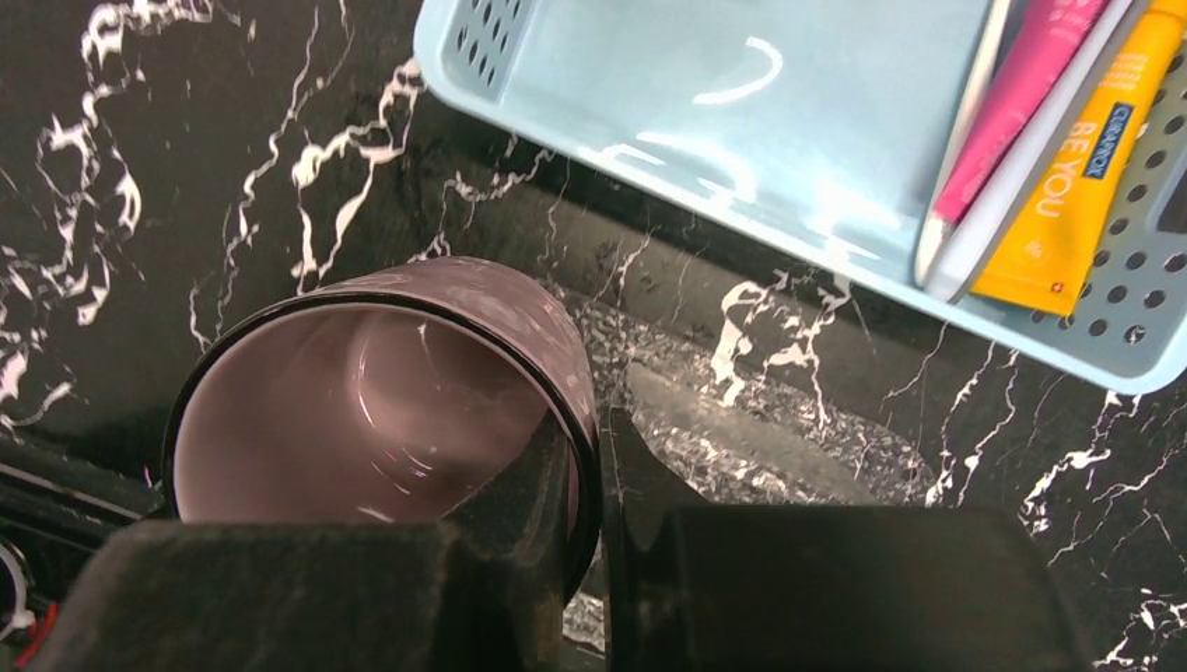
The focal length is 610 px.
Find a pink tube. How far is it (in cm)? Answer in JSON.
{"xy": [1032, 70], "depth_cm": 25.2}
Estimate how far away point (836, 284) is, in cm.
29.6
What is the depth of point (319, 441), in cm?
15.7
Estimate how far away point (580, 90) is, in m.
0.277
